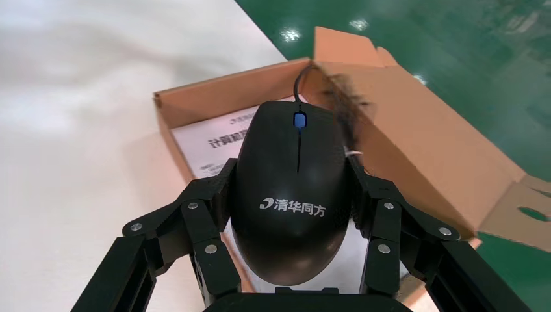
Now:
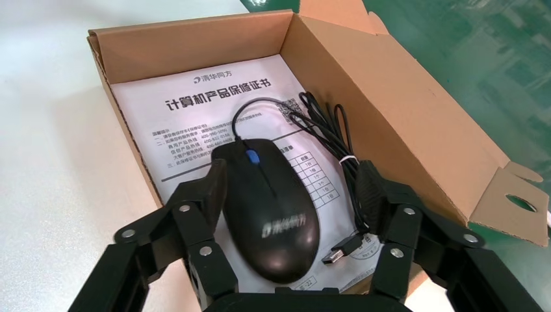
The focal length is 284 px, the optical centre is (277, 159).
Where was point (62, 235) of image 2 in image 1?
hidden
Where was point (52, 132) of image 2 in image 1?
[123, 170]
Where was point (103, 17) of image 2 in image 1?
[163, 72]
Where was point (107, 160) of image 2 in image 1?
[164, 193]
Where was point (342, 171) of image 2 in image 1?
hidden
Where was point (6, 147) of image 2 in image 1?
[91, 182]
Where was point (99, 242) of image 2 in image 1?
hidden
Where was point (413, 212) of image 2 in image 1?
on the gripper
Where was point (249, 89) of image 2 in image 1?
hidden
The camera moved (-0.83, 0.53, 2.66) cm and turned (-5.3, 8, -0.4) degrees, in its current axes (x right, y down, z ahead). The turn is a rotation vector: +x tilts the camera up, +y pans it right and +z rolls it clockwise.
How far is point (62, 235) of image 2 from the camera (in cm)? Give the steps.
Match in image 1: hidden, so can't triangulate
Depth: about 16.8 cm
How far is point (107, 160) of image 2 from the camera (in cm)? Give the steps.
Match in image 1: (164, 193)
Lens distortion: small
Without the rotation = (164, 193) rotated by (5.3, -8, 0.4) degrees = (116, 167)
Disparity in x = 116 - 107 = 9 px, too small to triangulate
Depth: about 20.1 cm
